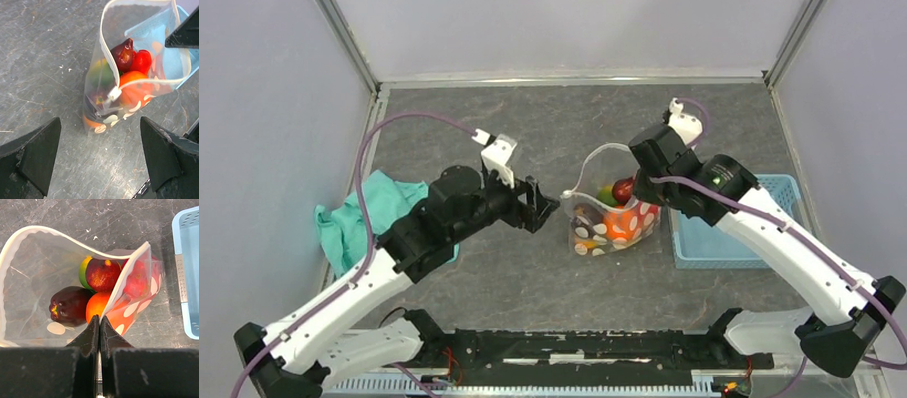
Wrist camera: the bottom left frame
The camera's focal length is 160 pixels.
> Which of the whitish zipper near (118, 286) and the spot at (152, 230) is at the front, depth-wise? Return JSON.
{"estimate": "whitish zipper near (118, 286)"}
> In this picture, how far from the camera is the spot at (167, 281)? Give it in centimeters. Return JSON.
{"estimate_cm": 34.3}
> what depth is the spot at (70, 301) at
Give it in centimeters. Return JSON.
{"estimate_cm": 24.7}
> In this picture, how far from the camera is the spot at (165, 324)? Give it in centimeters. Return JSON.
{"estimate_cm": 35.6}
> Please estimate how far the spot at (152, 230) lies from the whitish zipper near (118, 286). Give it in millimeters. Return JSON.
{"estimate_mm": 252}
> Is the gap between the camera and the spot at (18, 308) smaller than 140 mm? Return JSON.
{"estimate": false}
